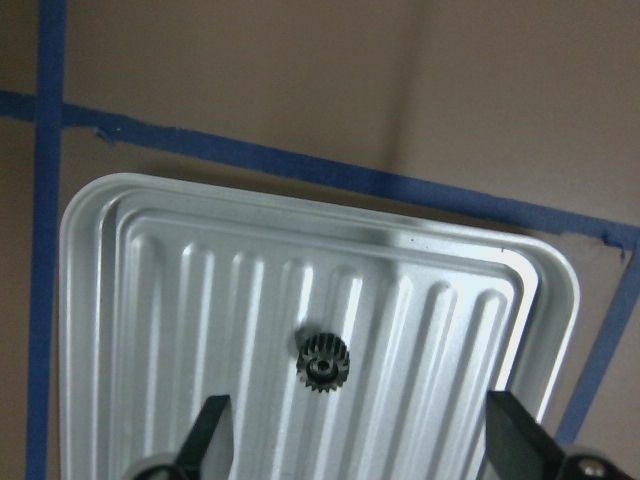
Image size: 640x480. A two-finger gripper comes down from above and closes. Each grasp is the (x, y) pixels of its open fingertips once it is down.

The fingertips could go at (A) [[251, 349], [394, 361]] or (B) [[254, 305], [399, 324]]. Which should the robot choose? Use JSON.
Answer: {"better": "A", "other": "misses"}

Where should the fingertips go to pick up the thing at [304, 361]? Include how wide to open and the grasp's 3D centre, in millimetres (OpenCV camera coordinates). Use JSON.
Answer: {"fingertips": [[271, 355], [374, 358]], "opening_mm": 44, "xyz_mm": [0, 50, 198]}

